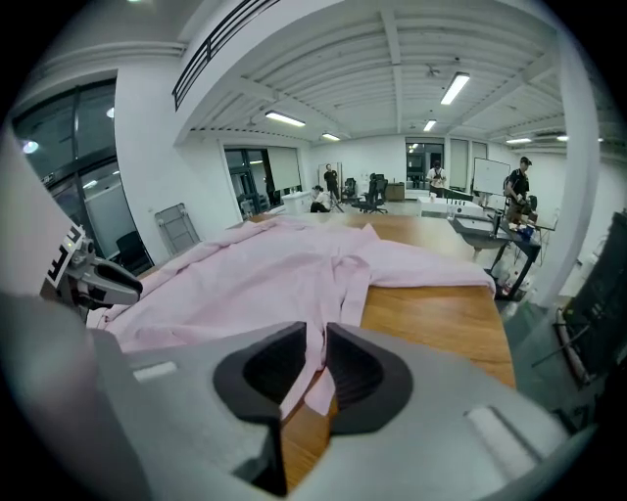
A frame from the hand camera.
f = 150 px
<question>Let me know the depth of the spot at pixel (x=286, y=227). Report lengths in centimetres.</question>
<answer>55.3 centimetres</answer>
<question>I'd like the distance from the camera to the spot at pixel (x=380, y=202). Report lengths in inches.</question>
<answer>147.6 inches</answer>
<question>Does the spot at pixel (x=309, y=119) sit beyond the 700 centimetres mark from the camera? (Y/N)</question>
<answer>N</answer>
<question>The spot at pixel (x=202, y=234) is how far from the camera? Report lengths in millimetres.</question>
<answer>2878 millimetres</answer>
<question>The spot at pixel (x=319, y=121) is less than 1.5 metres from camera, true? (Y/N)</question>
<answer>N</answer>
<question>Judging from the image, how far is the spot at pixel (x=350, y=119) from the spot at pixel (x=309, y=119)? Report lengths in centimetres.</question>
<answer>125.7 centimetres</answer>
